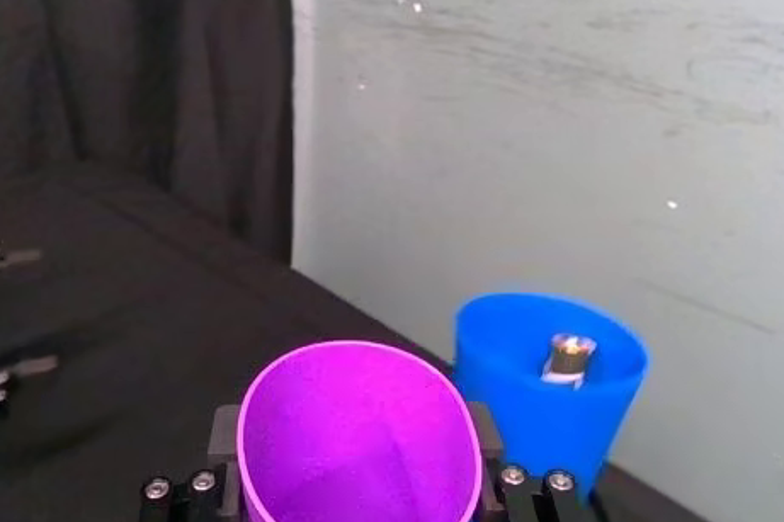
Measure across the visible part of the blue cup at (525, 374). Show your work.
Physical size ≈ 5.5 cm
Edge pixels: (456, 342), (622, 419)
Size in pixels = √((622 − 456)² + (419 − 342)²) = 183 px
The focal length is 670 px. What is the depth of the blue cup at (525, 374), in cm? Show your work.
Depth = focal length × physical size ÷ size in pixels = 670 × 5.5 ÷ 183 = 20.1 cm
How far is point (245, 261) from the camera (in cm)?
62.5
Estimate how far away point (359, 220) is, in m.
0.967
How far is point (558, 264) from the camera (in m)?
0.737
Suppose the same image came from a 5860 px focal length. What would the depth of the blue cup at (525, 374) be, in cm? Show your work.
Depth = focal length × physical size ÷ size in pixels = 5860 × 5.5 ÷ 183 = 176.1 cm
